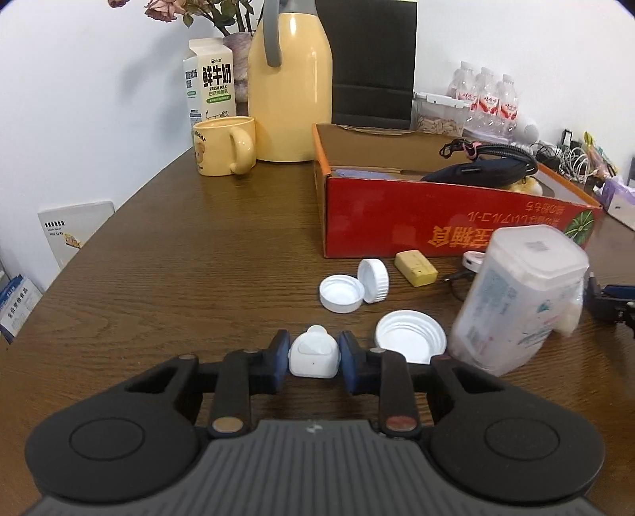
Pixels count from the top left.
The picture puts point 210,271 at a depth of 0.23 m.
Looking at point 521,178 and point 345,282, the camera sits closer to point 345,282.
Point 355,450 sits 0.05 m from the camera.
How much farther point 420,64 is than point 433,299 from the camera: 0.35 m.
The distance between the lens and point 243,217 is 0.30 m.
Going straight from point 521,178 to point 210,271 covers 0.34 m.
